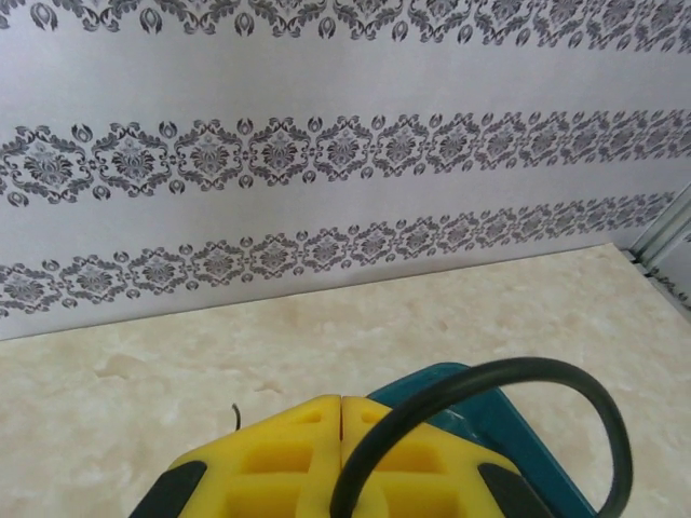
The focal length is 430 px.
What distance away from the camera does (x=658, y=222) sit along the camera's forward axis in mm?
679

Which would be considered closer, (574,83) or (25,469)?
(25,469)

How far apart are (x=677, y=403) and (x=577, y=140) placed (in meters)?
0.336

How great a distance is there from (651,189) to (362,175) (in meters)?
0.471

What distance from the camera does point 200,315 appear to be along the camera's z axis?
0.488 m

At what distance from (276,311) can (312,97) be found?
0.256m

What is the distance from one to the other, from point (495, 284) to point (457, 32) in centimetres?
35.1

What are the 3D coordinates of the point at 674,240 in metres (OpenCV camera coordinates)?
(0.543, -0.036, 0.679)

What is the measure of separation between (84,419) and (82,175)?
0.227 metres

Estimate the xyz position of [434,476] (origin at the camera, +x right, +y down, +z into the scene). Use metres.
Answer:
(0.014, 0.031, 0.061)

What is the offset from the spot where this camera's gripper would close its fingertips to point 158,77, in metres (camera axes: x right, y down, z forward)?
(-0.128, -0.166, 0.205)

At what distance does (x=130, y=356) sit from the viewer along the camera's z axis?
44.2cm

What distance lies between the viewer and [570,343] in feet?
1.772

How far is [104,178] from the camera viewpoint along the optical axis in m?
0.341

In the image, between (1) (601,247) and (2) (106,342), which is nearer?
(2) (106,342)

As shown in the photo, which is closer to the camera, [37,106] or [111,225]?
[37,106]

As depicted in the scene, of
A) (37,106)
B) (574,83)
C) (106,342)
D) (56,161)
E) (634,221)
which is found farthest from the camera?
(634,221)

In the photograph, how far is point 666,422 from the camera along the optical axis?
483 millimetres

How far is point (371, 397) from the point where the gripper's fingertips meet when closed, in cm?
30.2

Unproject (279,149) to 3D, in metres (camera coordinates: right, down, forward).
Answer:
(-0.052, -0.099, 0.373)

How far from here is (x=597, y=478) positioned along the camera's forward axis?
42.8cm

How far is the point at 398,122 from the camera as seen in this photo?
39.1cm

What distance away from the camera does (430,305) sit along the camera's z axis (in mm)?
548

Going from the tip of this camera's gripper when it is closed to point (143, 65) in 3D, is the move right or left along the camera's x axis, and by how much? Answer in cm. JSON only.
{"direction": "left", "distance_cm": 13.5}

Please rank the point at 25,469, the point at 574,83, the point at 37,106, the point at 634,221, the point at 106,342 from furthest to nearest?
the point at 634,221 → the point at 106,342 → the point at 574,83 → the point at 25,469 → the point at 37,106

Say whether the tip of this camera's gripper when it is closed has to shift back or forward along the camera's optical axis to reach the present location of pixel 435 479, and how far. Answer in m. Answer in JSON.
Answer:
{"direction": "back", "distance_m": 0.034}

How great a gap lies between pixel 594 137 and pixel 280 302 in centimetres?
41.8
